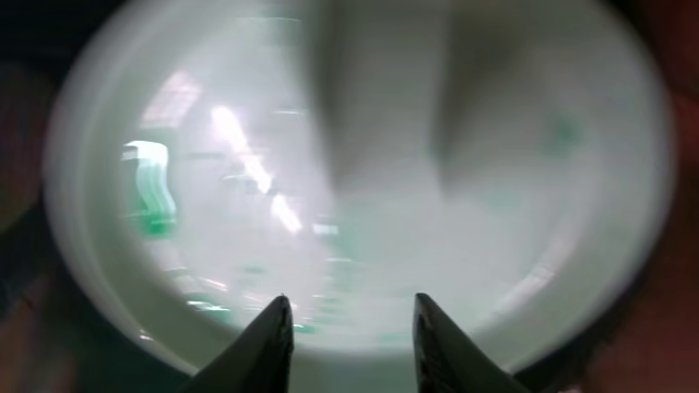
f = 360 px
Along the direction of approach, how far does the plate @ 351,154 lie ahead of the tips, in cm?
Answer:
About 4.5 centimeters.
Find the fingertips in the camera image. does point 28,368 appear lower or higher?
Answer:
Lower.
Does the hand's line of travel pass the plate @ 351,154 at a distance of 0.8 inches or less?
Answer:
no
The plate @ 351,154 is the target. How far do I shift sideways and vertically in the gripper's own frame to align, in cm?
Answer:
Right by 0.1 centimeters; up by 3.3 centimeters.
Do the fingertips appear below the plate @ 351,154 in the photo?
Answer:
Yes.
